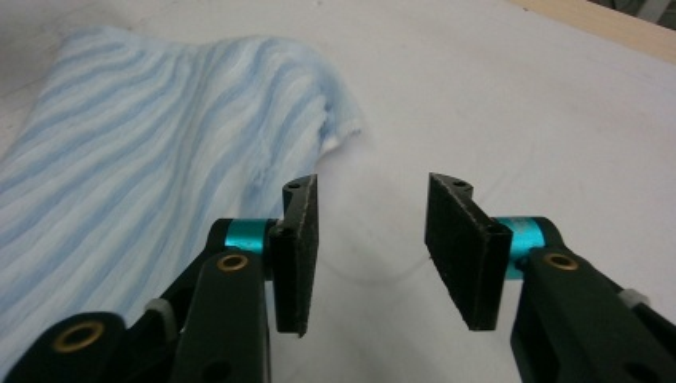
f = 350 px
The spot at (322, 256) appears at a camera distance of 15 centimetres.
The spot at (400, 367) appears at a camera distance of 12 centimetres.
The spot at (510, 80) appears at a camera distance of 20 centimetres.
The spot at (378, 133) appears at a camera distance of 19 centimetres.
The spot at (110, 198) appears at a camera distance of 17 centimetres.
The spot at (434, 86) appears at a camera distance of 20 centimetres.
